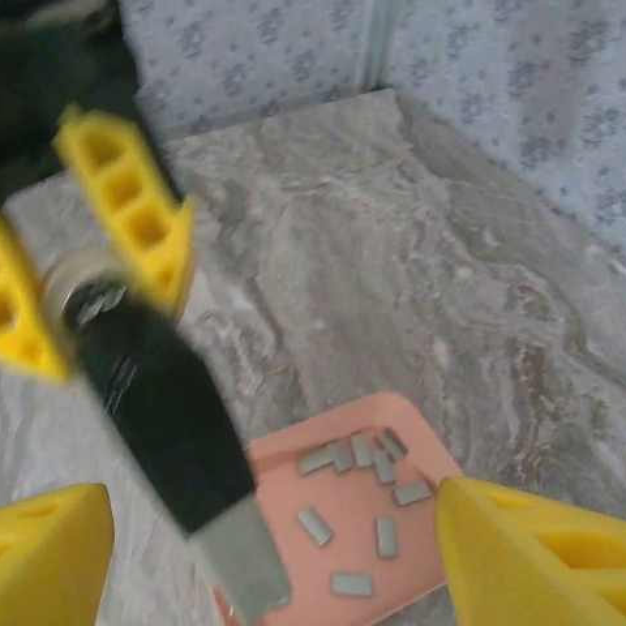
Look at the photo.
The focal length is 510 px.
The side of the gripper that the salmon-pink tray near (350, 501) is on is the right.
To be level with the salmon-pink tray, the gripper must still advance 210 mm.
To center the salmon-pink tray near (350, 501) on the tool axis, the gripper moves 60 mm right and 213 mm down.
